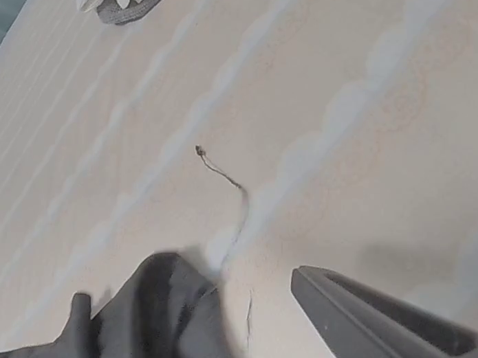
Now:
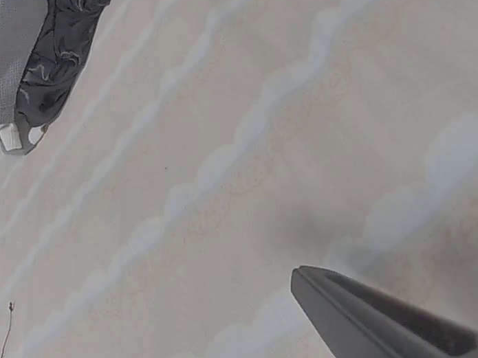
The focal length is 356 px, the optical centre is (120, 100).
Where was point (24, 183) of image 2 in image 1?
[159, 33]
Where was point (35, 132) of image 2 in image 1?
out of view
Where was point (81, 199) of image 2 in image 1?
out of view
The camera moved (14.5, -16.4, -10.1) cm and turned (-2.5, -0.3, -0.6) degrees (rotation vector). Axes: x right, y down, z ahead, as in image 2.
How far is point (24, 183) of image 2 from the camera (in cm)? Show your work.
In image 1: (159, 33)
Lens distortion: small
With the camera's turn undone = (159, 33) rotated by (2.5, 0.3, 0.6) degrees = (162, 17)
Disparity in y = 17 - 183 = -166 px
Pixels from centre = 17 - 100 = -83 px
Depth = (focal length * move down - pixels from centre * move ahead) / disparity = (356 * (-16.4) - (-83) * (-10.1)) / (-166) = (-5838.4 - 838.3) / (-166) = -6676.7 / (-166) = 40.2 cm
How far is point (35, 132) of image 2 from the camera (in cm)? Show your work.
In image 1: out of view, so can't triangulate
Estimated depth ≈ 40.5 cm
